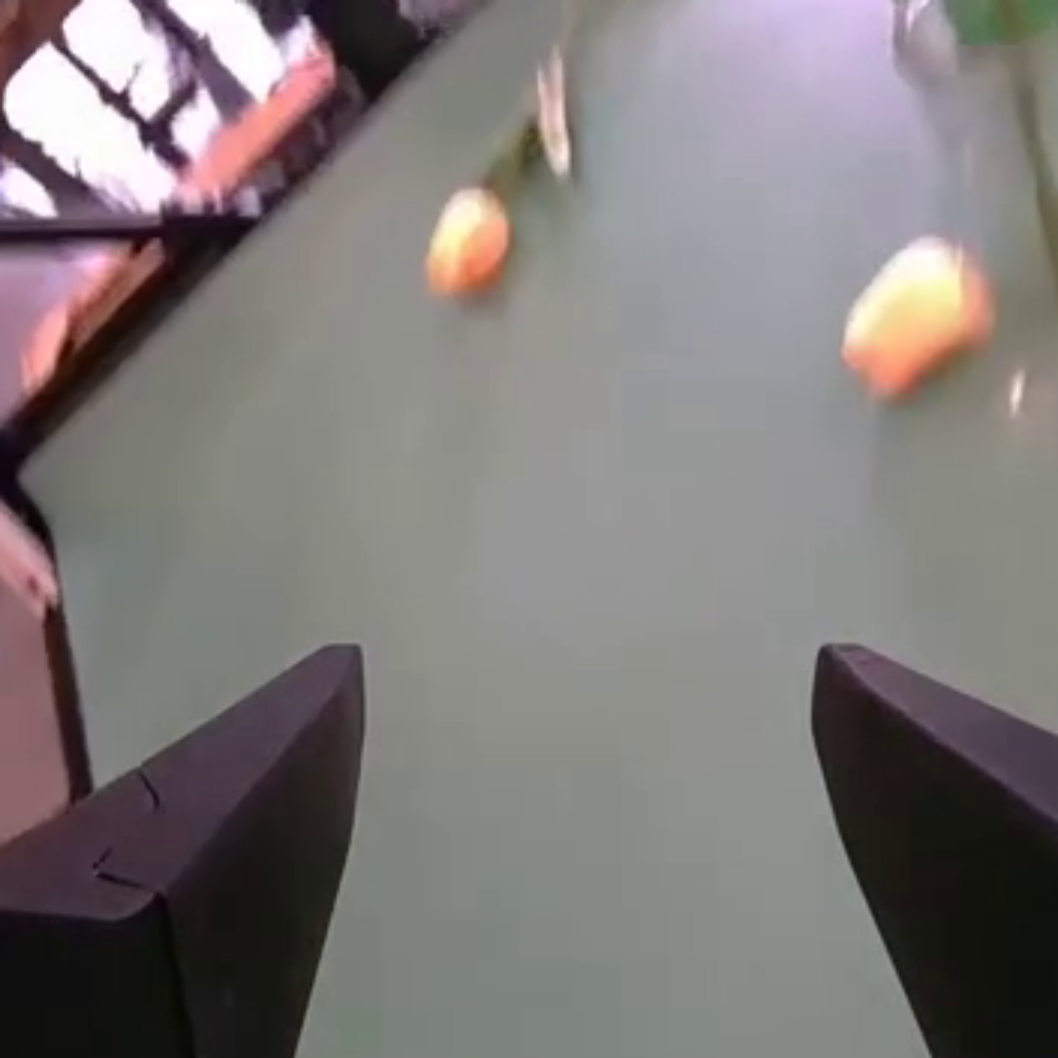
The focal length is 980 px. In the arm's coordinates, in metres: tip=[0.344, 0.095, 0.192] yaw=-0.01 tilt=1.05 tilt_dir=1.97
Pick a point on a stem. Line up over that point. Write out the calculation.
Stem: at (1056, 238)
Where the gripper would land: (1006, 939)
Error right in the image ~ 0.064 m
Error up in the image ~ 0.150 m
Image right, in the arm's axes = (cos(yaw), sin(yaw)) = (cos(-0.01), sin(-0.01)) = (1.000, -0.010)
Image up, in the arm's axes = (-sin(yaw), cos(yaw)) = (0.010, 1.000)
Move = error right * image right + error up * image up = 0.064 * (1.000, -0.010) + 0.150 * (0.010, 1.000) = (0.066, 0.149) m
Target = tip + move = (0.344, 0.095) + (0.066, 0.149) = (0.410, 0.244) m
Length of the move = sqrt(0.066**2 + 0.149**2) = 0.163 m
Lined up before moving (within 0.02 m)? 0.163 >= 0.02, so no
